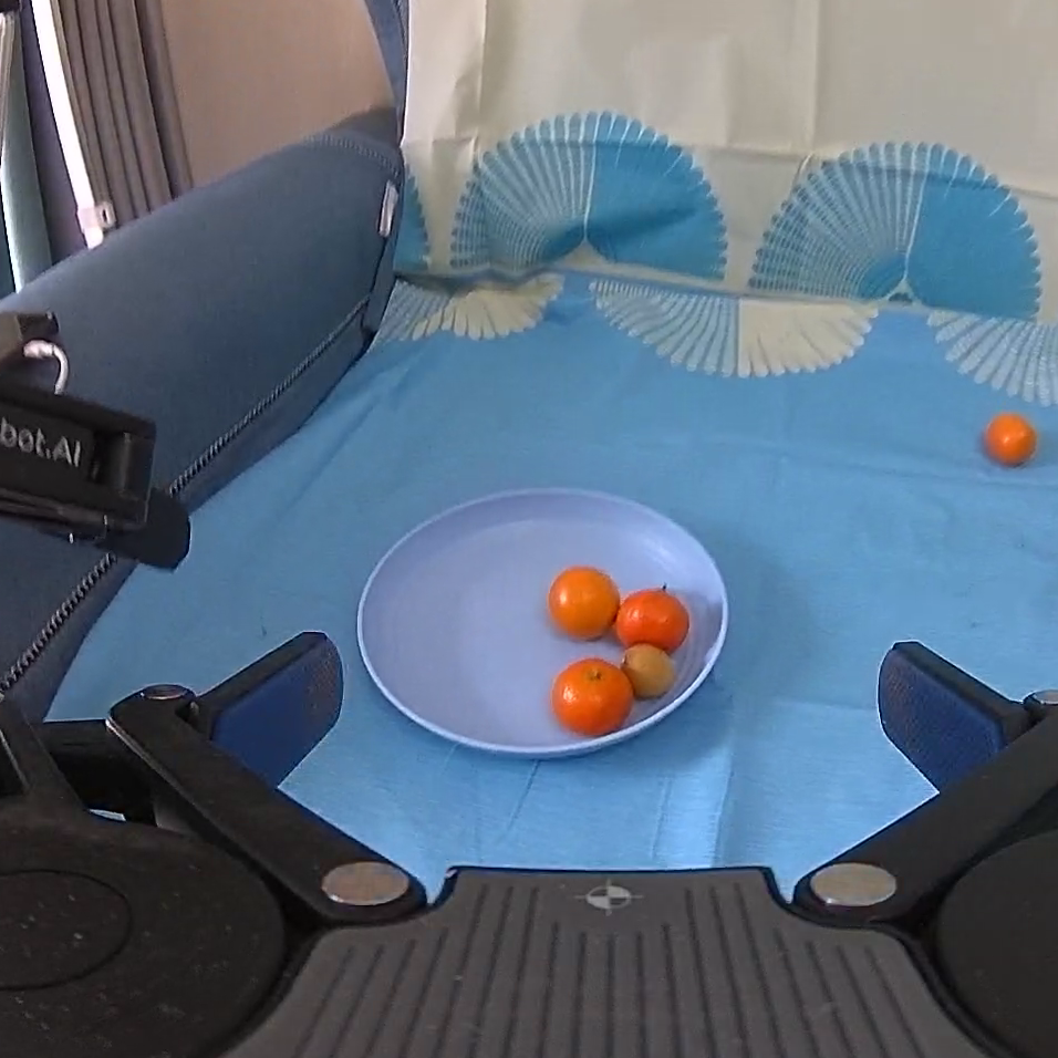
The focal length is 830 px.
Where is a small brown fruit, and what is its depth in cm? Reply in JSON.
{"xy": [649, 668], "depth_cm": 39.2}
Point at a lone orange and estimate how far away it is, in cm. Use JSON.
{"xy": [1009, 439], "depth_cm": 53.9}
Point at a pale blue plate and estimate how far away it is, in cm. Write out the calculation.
Position in the image: (455, 592)
Endpoints: (356, 624), (728, 624)
Span in the image = 728 − 356 = 372 px
Physical span ≈ 19.4 cm
Depth = focal length × physical span / span in the image = 830 × 19.4 / 372 = 43.3 cm
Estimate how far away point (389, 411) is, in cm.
62.2
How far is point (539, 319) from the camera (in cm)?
74.6
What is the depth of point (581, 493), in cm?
50.5
